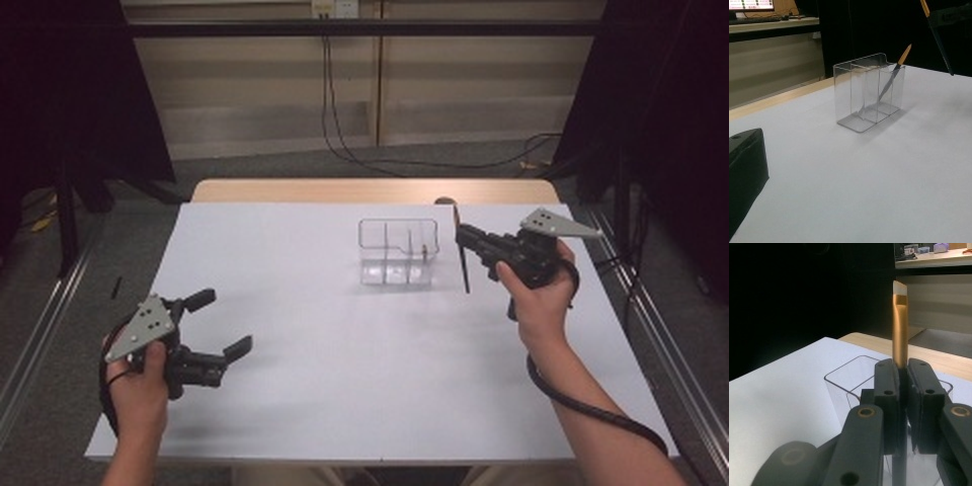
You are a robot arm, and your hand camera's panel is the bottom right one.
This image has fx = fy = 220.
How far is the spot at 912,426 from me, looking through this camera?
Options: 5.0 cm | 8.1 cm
8.1 cm
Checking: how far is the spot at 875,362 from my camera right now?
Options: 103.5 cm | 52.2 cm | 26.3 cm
26.3 cm
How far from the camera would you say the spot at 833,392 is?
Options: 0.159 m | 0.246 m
0.246 m
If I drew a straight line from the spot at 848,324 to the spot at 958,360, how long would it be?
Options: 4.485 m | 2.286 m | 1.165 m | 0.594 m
1.165 m
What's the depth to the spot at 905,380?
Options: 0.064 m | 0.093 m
0.093 m
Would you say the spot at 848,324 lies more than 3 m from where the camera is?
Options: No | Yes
No
